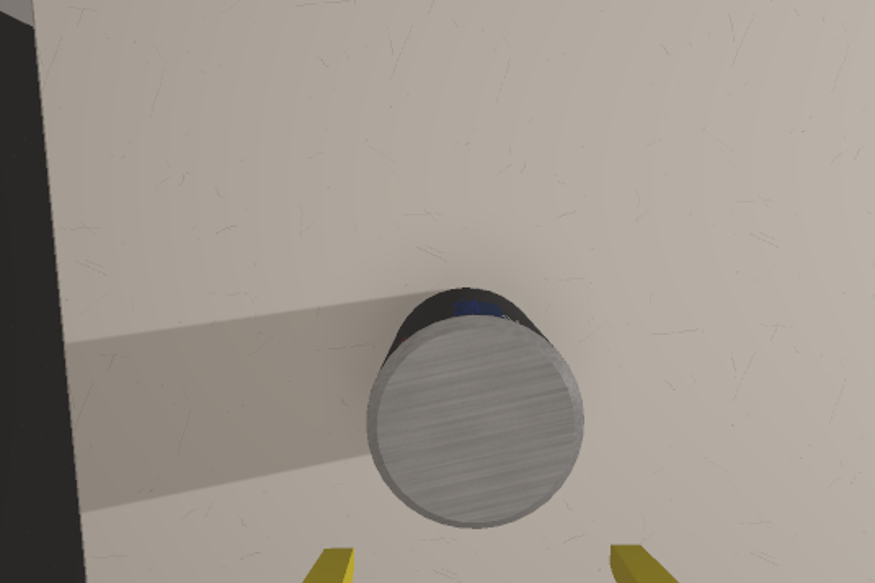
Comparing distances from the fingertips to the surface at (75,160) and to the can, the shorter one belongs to the can.
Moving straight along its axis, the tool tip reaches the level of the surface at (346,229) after 196 mm.
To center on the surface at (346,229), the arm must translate left.
